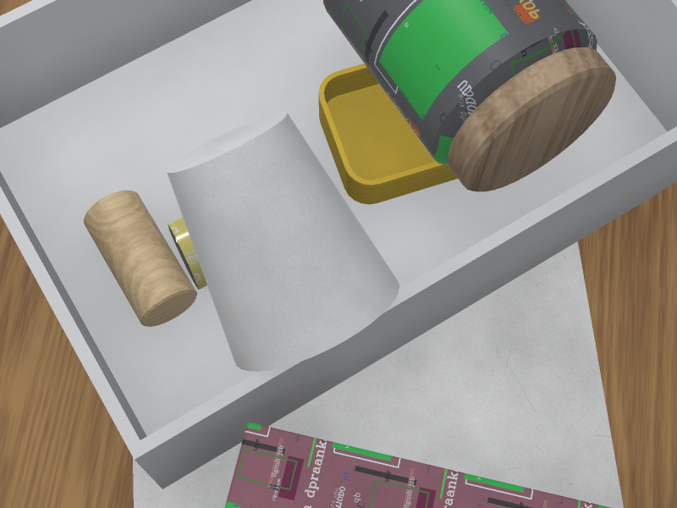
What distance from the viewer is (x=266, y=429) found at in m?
0.424

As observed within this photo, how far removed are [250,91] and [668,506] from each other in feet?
0.907

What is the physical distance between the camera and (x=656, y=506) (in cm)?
47.2

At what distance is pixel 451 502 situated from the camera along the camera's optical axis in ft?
1.362

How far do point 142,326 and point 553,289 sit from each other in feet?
0.628

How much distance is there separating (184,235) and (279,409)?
0.284 feet

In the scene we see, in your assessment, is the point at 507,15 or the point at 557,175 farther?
the point at 557,175

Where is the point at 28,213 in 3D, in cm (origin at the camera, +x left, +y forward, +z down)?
(14.7, 51.3, -1.9)

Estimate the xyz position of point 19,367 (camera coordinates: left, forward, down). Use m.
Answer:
(0.145, 0.490, 0.052)

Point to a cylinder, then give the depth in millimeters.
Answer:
(140, 258), 476 millimeters

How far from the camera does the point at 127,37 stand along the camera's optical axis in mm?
523

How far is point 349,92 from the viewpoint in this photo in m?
0.534

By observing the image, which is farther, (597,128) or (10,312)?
(597,128)

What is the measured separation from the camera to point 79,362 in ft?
1.611

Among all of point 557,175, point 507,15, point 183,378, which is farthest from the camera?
point 557,175

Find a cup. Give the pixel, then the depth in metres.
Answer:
[277,245], 0.395 metres

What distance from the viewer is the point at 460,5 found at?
434mm

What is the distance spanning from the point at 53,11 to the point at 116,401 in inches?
7.13

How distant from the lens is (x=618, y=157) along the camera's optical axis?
0.527 metres
